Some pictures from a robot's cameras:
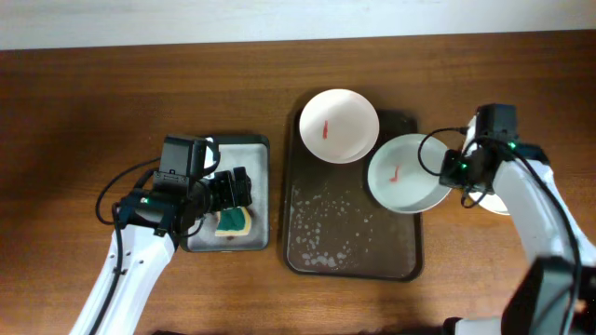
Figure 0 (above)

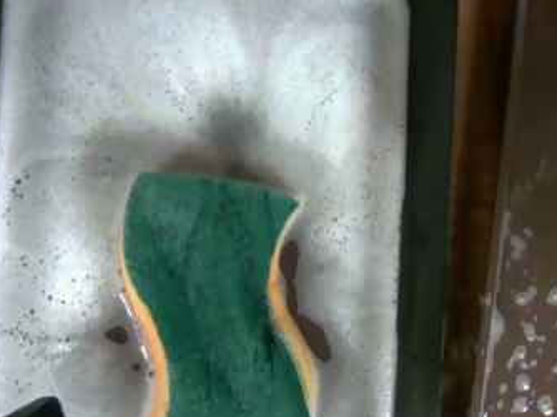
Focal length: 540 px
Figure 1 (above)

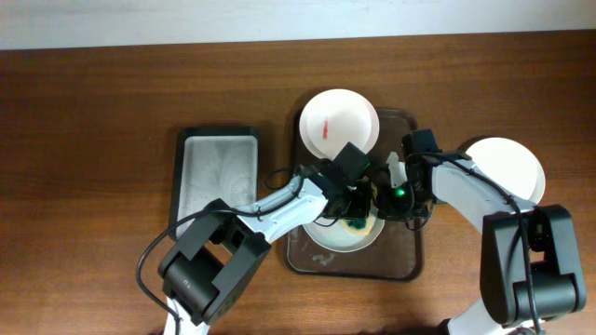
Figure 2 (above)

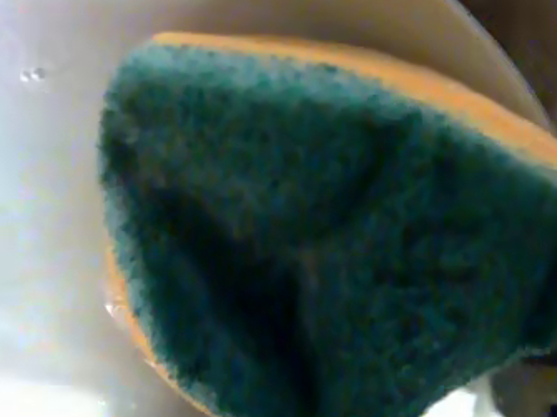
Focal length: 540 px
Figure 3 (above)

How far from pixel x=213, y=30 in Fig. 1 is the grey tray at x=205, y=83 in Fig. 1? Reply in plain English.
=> The Euclidean distance from the grey tray at x=205, y=83 in Fig. 1 to pixel x=213, y=30 in Fig. 1 measures 1.0 in.
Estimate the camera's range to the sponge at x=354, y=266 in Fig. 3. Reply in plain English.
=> From where the picture was taken, the sponge at x=354, y=266 in Fig. 3 is about 2.9 in away.
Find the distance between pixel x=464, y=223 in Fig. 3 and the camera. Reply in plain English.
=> The range from the camera to pixel x=464, y=223 in Fig. 3 is 2.8 in.
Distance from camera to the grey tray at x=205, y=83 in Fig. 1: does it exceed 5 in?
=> Yes
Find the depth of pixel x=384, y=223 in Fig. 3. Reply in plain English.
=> The z-distance from the camera to pixel x=384, y=223 in Fig. 3 is 2.9 in.
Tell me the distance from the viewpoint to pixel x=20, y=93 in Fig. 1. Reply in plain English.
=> Measured from the camera, pixel x=20, y=93 in Fig. 1 is 9.2 in away.
